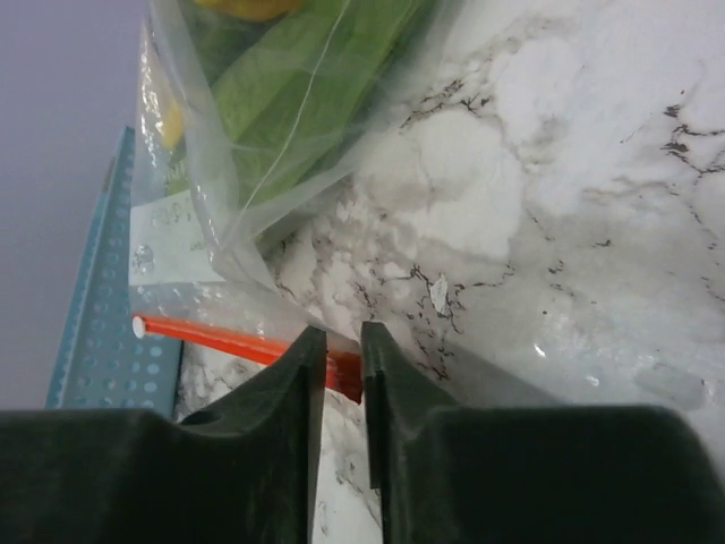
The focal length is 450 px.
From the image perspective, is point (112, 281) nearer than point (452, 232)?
No

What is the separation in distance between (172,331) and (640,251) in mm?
243

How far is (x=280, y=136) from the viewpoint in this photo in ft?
0.67

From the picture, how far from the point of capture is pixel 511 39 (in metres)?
0.16

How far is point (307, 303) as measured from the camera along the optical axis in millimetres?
232

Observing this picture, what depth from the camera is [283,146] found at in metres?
0.20

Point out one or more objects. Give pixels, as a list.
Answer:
- strip [216, 338]

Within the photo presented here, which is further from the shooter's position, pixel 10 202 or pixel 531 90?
pixel 10 202

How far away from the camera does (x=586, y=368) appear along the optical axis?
0.11 metres

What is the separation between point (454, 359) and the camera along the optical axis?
5.67 inches

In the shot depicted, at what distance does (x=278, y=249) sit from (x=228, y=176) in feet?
0.26

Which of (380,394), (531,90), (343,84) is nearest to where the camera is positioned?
(380,394)

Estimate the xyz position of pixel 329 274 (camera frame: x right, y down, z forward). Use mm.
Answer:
(-17, 0, 220)

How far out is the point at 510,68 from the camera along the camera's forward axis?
0.15 metres

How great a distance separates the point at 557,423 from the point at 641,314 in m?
0.09

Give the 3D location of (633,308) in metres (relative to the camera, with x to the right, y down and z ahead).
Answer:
(0.063, 0.008, 0.104)

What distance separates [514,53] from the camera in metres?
0.15
